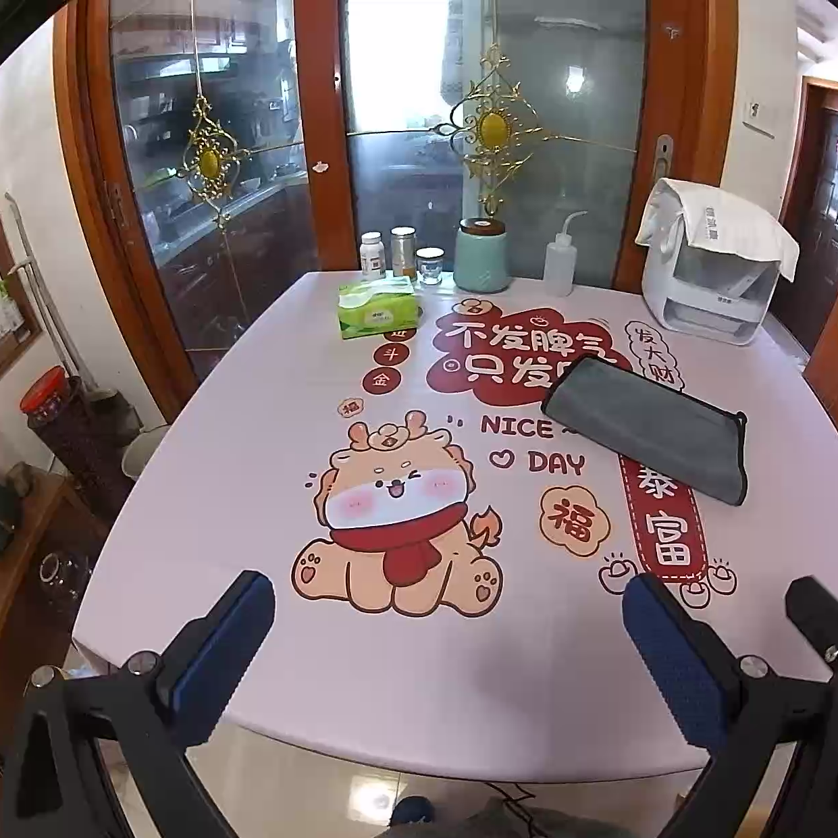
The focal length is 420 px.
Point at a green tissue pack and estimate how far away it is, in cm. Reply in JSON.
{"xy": [369, 306], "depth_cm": 63.6}
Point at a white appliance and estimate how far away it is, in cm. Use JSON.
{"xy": [718, 260], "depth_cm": 58.7}
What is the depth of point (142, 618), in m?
0.34
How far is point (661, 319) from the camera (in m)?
0.70
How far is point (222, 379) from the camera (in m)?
0.61
